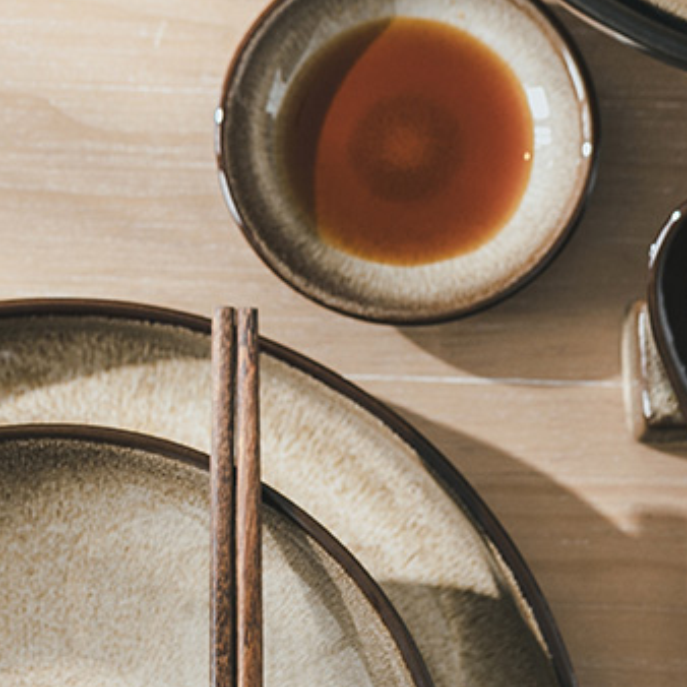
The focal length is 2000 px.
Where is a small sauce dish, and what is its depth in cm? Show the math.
Position in the image: (405, 137)
Edge pixels: (218, 125), (596, 145)
Apparent size = √((596 - 218)² + (145 - 125)²) = 379 px
Actual size ≈ 9.6 cm
Distance = focal length · actual size / apparent size = 2000 · 9.6 / 379 = 50.7 cm
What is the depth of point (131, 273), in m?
0.52
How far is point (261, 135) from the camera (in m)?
0.51
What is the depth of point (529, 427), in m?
0.52
